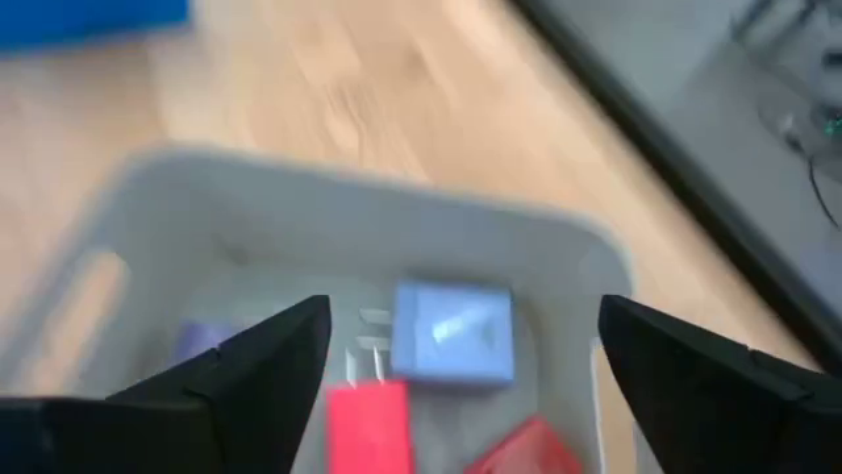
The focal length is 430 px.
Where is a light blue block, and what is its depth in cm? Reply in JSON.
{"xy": [451, 329], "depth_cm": 19.6}
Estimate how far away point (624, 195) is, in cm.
29.8
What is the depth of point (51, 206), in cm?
22.7
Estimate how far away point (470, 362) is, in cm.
19.1
